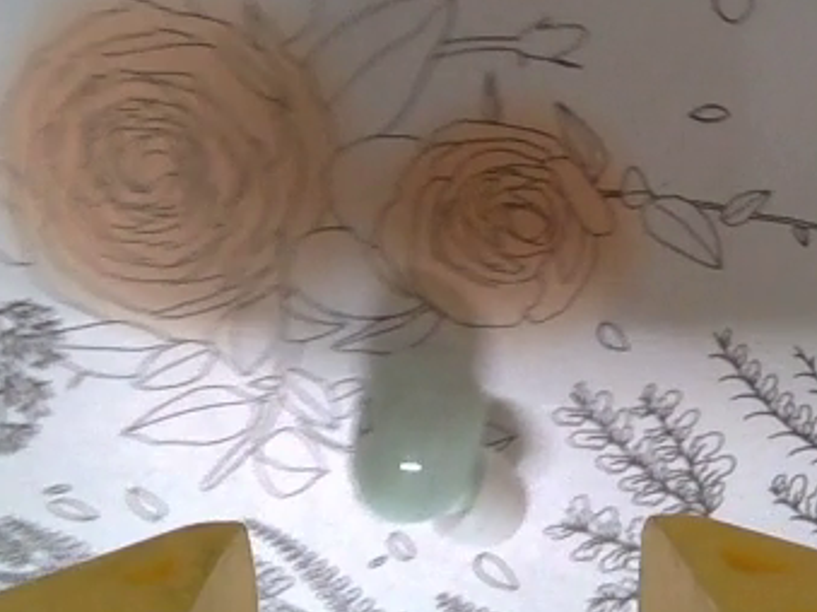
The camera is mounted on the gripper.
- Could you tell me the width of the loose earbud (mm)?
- 18 mm.
